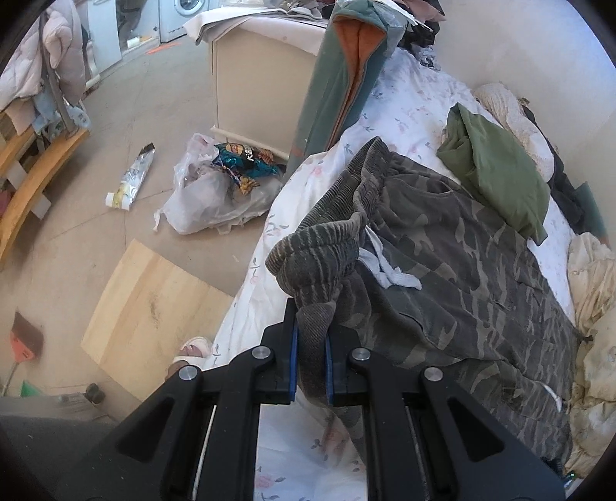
pixel 446,315 further than 100 mm from cam
(Y/N)

Y.

Which one's further back, pixel 456,91 or pixel 277,214?

Pixel 456,91.

Please report the distance between the lens and pixel 259,205.

706 mm.

Give me the difference in range between pixel 339,206 and pixel 284,373, the first being farther.

177 mm.

How much is the distance from pixel 339,206 to pixel 446,315?

180 mm.

I need to know if pixel 499,234 is closer than 850 mm to the camera. (Y/N)

Y.

Tell me how far it is between pixel 284,373 and pixel 456,91.

1170 mm.

Estimate how far pixel 499,234 lies from pixel 277,214 in the physical scene.

410 mm.

